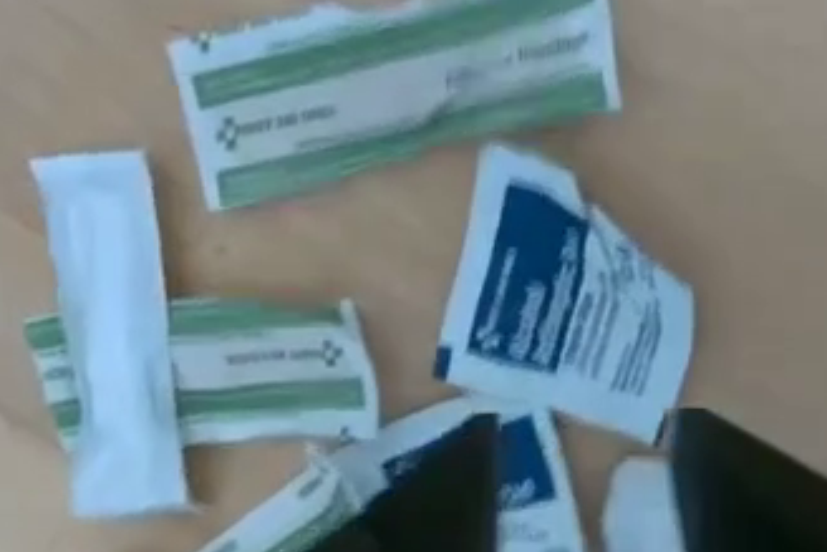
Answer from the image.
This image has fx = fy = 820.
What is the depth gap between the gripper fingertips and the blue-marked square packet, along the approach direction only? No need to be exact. Roughly 2 in.
